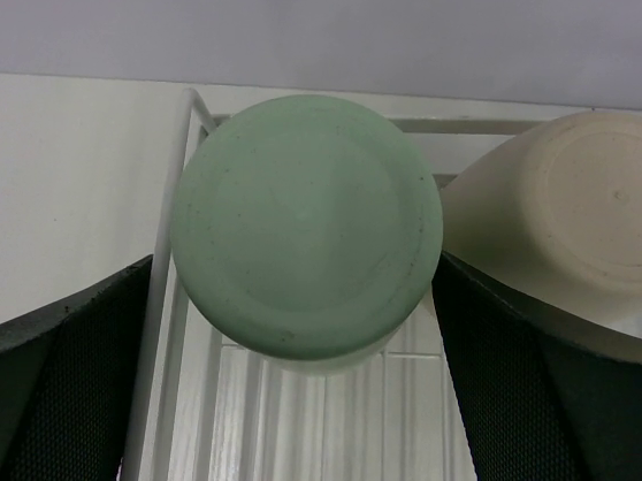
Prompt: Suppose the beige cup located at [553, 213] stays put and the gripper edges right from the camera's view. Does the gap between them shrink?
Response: Yes.

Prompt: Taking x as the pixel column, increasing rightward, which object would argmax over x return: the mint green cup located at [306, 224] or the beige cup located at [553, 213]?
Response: The beige cup.

